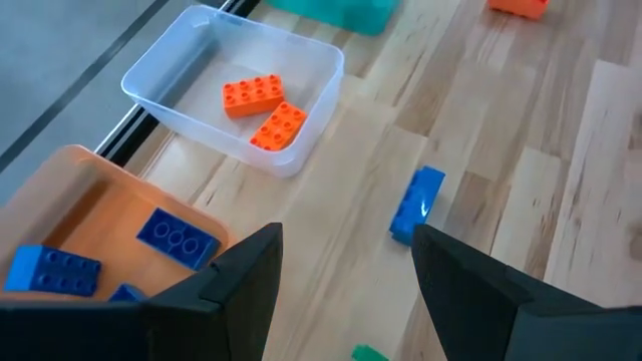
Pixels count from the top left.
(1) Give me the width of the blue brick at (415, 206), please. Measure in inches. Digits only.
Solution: 1.0
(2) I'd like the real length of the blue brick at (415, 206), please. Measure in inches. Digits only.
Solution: 2.7
